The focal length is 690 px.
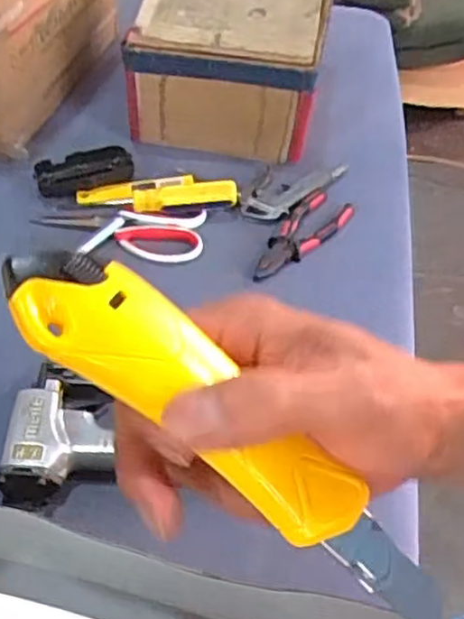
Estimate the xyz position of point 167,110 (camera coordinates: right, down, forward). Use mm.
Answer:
(-76, -229, 824)

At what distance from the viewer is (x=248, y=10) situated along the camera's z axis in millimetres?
838

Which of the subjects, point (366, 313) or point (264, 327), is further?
point (366, 313)

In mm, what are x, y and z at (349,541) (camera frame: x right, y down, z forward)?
(39, 78, 229)

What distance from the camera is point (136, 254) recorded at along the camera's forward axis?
74.2 cm

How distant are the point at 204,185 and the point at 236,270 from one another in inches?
4.00

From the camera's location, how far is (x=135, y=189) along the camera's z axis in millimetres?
801

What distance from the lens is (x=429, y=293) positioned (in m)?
1.782

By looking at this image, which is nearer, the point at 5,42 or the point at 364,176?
the point at 5,42

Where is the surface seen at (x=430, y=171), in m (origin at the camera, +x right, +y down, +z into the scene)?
(0.539, -0.372, 1.998)

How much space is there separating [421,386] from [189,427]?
0.083 m

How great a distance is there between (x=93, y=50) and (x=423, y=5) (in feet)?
4.757

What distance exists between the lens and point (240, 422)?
0.648 ft

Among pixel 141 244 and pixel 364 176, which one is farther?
pixel 364 176

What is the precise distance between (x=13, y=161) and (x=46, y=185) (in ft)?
0.222

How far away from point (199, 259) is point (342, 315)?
0.162 metres

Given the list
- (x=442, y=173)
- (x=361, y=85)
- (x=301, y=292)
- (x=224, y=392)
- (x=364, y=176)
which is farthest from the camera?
(x=442, y=173)

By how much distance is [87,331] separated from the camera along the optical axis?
0.200m

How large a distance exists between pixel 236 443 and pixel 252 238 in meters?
0.575

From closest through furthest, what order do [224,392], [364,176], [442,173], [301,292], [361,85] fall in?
[224,392], [301,292], [364,176], [361,85], [442,173]

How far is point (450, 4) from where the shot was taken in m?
2.157

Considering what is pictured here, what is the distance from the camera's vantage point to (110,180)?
2.634 feet

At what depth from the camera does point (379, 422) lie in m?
0.212
